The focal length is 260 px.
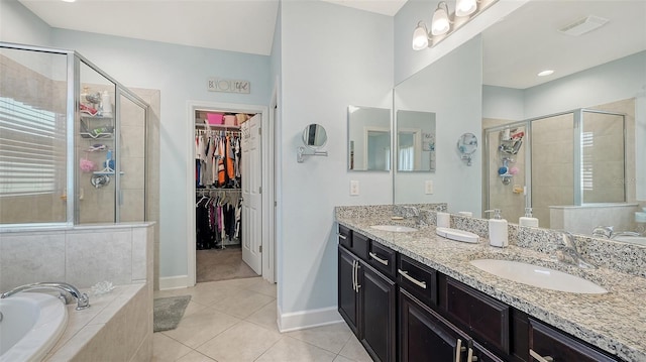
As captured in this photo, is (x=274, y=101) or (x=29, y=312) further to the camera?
(x=274, y=101)

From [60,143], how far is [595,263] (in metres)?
3.08

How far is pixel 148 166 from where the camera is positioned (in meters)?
2.84

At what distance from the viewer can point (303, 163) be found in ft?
7.02

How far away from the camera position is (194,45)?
2963mm

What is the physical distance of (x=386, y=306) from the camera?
143 cm

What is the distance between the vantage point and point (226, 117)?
176 inches

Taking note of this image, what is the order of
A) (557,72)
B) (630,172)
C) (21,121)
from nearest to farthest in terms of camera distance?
(630,172) → (557,72) → (21,121)

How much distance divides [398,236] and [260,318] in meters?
1.51

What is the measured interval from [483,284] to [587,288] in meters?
0.36

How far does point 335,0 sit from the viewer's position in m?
2.18

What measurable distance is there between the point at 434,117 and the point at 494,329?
1.57 metres

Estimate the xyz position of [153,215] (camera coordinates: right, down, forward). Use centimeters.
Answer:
(-183, 37, 285)

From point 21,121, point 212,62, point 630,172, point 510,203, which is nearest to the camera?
point 630,172

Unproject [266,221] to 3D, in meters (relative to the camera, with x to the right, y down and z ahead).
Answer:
(-0.65, 0.47, 3.07)

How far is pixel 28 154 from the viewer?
6.51 ft

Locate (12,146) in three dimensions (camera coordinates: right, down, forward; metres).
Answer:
(-2.28, -0.25, 1.93)

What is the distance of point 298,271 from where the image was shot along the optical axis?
7.01ft

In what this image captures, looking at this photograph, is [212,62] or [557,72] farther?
[212,62]

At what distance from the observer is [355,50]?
7.51 feet

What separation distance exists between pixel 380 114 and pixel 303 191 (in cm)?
98

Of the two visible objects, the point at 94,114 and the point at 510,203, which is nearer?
the point at 510,203

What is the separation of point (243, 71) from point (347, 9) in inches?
57.2
